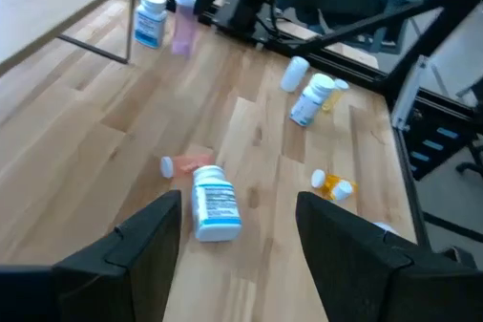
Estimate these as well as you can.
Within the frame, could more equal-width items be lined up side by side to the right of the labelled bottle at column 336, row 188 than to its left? no
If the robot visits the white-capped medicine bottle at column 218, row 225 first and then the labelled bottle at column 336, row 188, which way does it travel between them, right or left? right
